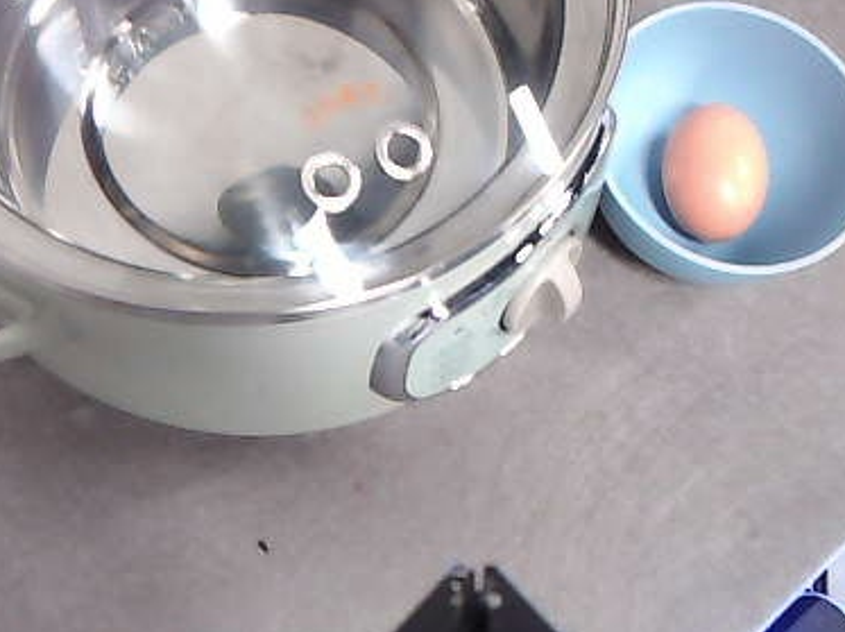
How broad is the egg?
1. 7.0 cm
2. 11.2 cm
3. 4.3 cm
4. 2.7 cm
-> 3
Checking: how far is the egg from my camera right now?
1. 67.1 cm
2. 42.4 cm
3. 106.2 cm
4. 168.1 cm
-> 2
